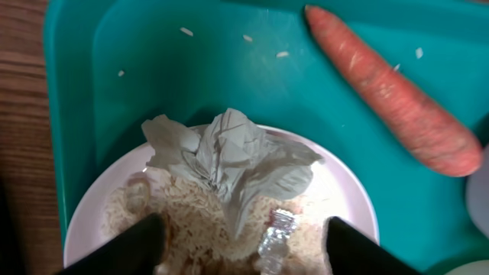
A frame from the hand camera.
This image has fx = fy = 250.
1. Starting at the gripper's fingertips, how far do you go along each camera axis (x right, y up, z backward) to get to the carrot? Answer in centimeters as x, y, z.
(10.3, 3.4, -3.7)
